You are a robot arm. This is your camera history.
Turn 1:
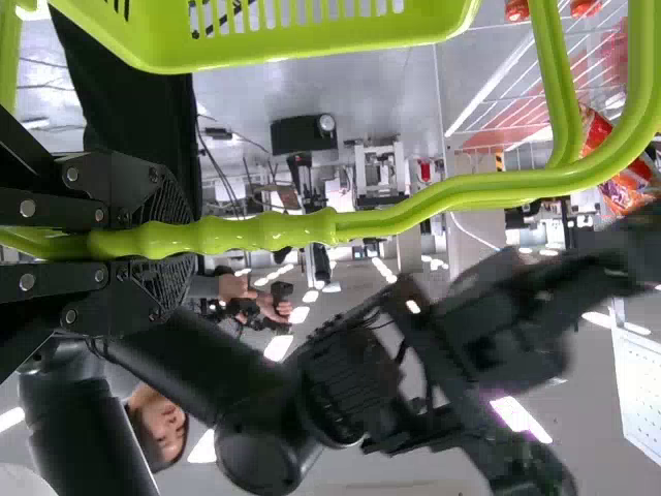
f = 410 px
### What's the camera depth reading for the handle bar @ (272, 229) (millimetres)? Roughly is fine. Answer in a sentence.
Seen from the camera, the handle bar @ (272, 229) lies at a depth of 145 mm.

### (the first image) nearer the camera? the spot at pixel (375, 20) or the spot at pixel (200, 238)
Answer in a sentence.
Of the spot at pixel (375, 20) and the spot at pixel (200, 238), the camera is closer to the spot at pixel (200, 238).

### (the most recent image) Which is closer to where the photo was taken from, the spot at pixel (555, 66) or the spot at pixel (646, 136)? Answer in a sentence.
Comparing the spot at pixel (555, 66) with the spot at pixel (646, 136), the nearer to the camera is the spot at pixel (646, 136).

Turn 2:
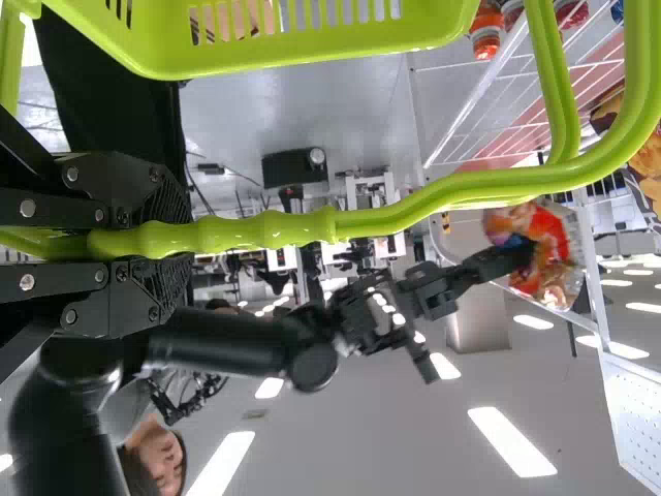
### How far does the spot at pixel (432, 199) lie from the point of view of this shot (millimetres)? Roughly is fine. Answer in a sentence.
As far as I can tell, the spot at pixel (432, 199) is 147 mm from the camera.

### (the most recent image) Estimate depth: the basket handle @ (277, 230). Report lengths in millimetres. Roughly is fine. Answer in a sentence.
The basket handle @ (277, 230) is at a depth of 145 mm.

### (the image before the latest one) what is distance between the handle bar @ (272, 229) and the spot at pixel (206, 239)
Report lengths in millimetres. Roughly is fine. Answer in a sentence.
The straight-line distance between the handle bar @ (272, 229) and the spot at pixel (206, 239) is 23 mm.

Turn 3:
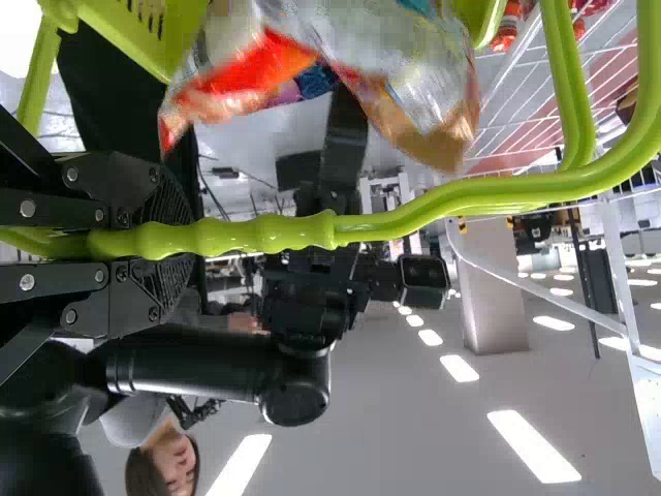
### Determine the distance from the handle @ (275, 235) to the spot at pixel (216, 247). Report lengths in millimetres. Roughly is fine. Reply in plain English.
Straight-line distance, the handle @ (275, 235) to the spot at pixel (216, 247): 22 mm.

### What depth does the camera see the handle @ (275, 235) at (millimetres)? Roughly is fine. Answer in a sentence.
Looking through the camera, the handle @ (275, 235) is about 151 mm away.

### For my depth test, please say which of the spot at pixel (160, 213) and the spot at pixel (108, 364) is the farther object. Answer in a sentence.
Of the spot at pixel (160, 213) and the spot at pixel (108, 364), the more distant from the viewpoint is the spot at pixel (108, 364).

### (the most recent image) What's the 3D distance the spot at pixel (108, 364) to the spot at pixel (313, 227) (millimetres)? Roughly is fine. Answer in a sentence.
Measured point to point, the spot at pixel (108, 364) and the spot at pixel (313, 227) are 363 mm apart.

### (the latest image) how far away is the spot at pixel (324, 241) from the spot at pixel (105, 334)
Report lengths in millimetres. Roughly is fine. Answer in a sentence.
The Euclidean distance from the spot at pixel (105, 334) to the spot at pixel (324, 241) measures 81 mm.

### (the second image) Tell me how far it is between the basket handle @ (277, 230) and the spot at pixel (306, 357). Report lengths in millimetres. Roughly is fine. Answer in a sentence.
distance from the basket handle @ (277, 230) to the spot at pixel (306, 357) is roughly 382 mm

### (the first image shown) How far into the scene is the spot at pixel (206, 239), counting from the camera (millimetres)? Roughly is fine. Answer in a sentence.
The picture puts the spot at pixel (206, 239) at a depth of 142 mm.

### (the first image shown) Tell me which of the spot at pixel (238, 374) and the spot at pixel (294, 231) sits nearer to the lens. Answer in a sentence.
Between the spot at pixel (294, 231) and the spot at pixel (238, 374), the nearer to the camera turns out to be the spot at pixel (294, 231).

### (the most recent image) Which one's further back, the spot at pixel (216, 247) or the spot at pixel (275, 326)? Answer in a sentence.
Given the spot at pixel (216, 247) and the spot at pixel (275, 326), the farther one from the lens is the spot at pixel (275, 326).

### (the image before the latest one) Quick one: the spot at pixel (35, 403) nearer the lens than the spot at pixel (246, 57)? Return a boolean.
False

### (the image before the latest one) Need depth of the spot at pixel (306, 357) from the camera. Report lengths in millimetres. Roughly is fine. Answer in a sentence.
As far as I can tell, the spot at pixel (306, 357) is 499 mm from the camera.

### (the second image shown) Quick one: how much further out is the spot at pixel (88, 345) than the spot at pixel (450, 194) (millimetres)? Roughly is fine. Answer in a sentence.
Compared with the spot at pixel (450, 194), the spot at pixel (88, 345) is farther from the lens by 275 mm.

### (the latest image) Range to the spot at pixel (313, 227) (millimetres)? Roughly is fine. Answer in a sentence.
The z-distance from the camera to the spot at pixel (313, 227) is 152 mm.

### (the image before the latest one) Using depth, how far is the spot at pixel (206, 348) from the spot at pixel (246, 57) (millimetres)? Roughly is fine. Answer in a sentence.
The spot at pixel (206, 348) and the spot at pixel (246, 57) sit about 333 mm from each other.

